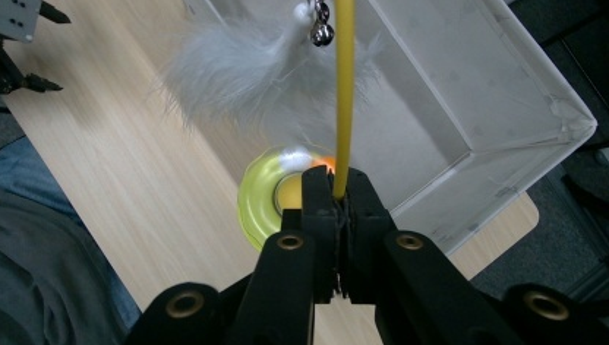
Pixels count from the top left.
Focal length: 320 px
Operator: Need depth of the spot at <91, 249> from the camera. Use centimetres.
Robot: 46.4 centimetres
Operator: Tell me how far into the scene the spot at <362, 111> sits, measured from the camera. Use centimetres.
Robot: 50.7 centimetres
Operator: Where along the depth axis is the bin at <507, 154>, counting from the camera (centimetres)?
Robot: 43.2 centimetres
